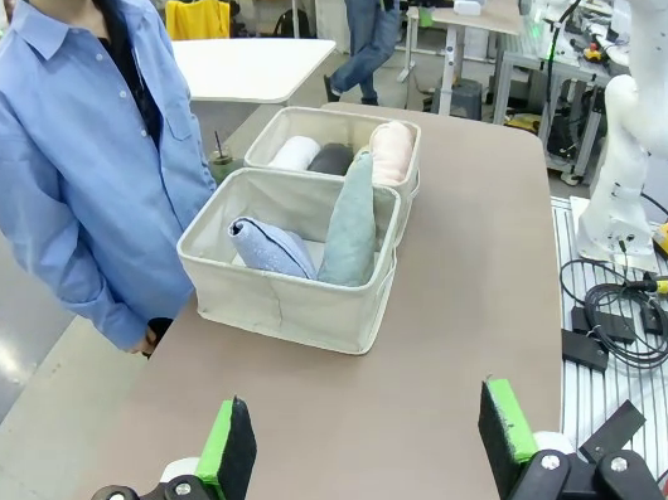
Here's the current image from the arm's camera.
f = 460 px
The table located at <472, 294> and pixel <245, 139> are 2573 mm apart.
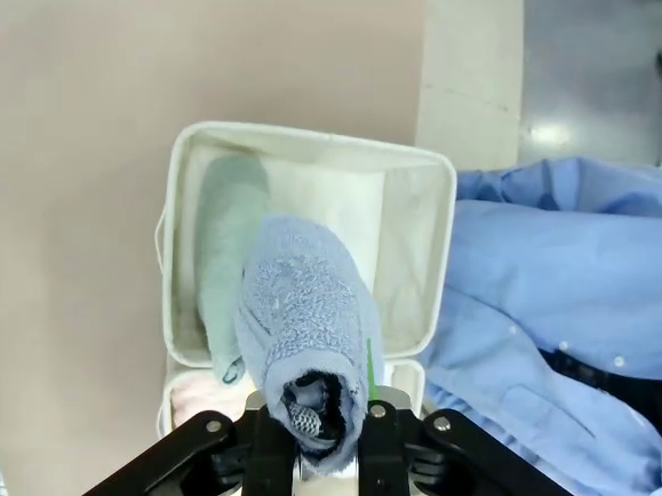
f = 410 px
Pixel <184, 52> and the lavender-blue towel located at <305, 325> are 432 mm apart.
